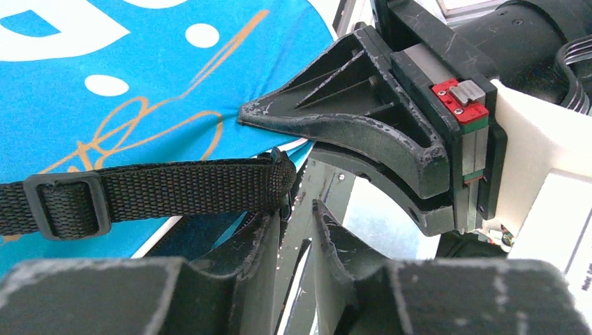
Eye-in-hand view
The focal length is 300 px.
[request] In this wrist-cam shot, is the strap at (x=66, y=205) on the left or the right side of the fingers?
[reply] left
